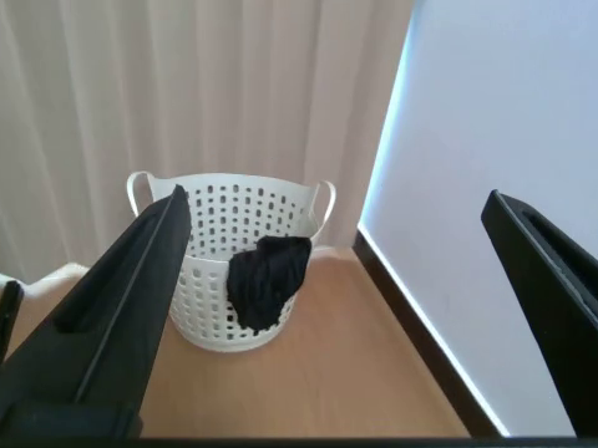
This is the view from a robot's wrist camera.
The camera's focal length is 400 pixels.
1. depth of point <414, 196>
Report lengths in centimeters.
103.8 centimeters or so.
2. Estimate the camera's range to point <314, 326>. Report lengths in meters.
The depth is 1.100 meters.
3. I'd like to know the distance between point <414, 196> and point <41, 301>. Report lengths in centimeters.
Roughly 100.6 centimeters in a straight line.
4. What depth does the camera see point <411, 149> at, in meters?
It's 1.028 meters away.
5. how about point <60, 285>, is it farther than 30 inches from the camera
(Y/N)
Y
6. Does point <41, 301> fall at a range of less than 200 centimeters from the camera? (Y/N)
Y
